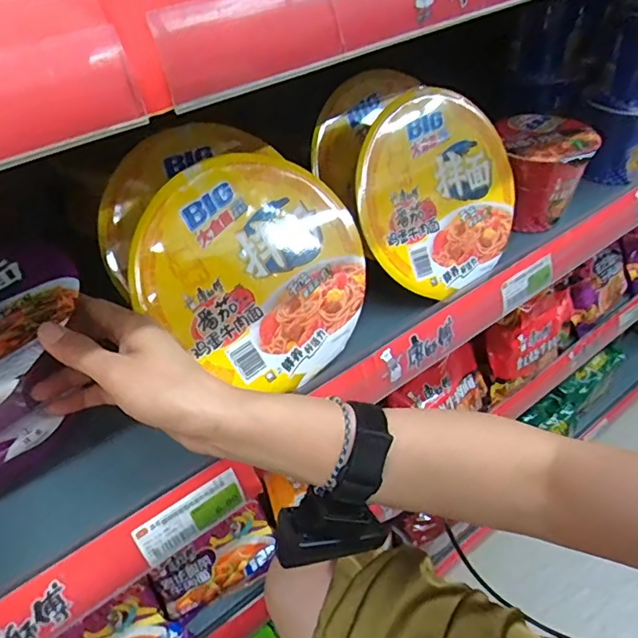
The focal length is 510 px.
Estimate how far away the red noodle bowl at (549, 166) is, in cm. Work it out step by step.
Opposite edges: (541, 114), (541, 232)
Actual span ≈ 12.7 cm
Span in the image = 232 − 114 = 118 px
Distance = focal length × actual span / span in the image = 510 × 12.7 / 118 = 54.9 cm
